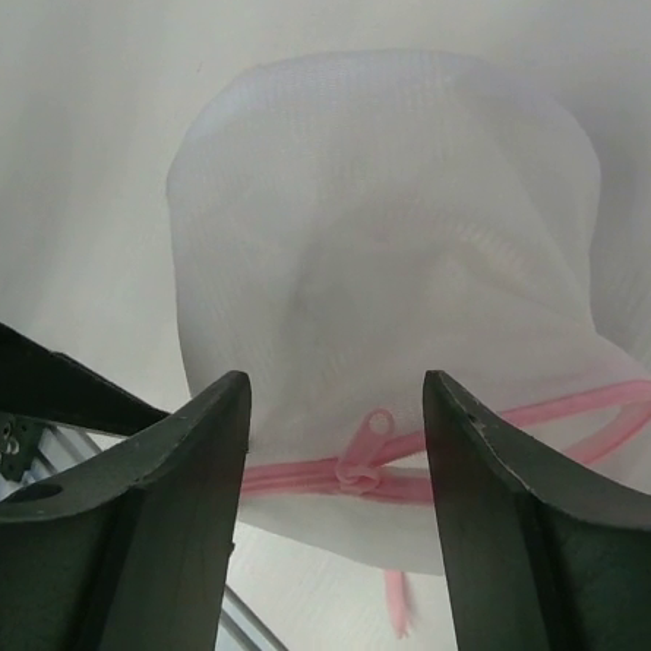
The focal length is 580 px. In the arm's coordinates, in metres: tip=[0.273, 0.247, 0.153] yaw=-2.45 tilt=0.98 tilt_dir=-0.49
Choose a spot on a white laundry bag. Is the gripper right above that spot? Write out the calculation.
White laundry bag: at (384, 211)
Going straight down, the gripper lands at: (484, 350)
Gap right in the picture ≈ -0.003 m
Gap up in the picture ≈ 0.050 m
Picture right, in the arm's axes = (cos(yaw), sin(yaw)) = (cos(-2.45), sin(-2.45)) = (-0.770, -0.638)
Picture up, in the arm's axes = (-sin(yaw), cos(yaw)) = (0.638, -0.770)
Move = gap right × picture right + gap up × picture up = -0.003 × (-0.770, -0.638) + 0.050 × (0.638, -0.770) = (0.034, -0.037) m
Target = tip + move = (0.273, 0.247) + (0.034, -0.037) = (0.307, 0.210) m
Distance to move = √(0.034² + (-0.037)²) = 0.050 m
Lined up (within 0.02 m)? 0.050 ≥ 0.02, so no
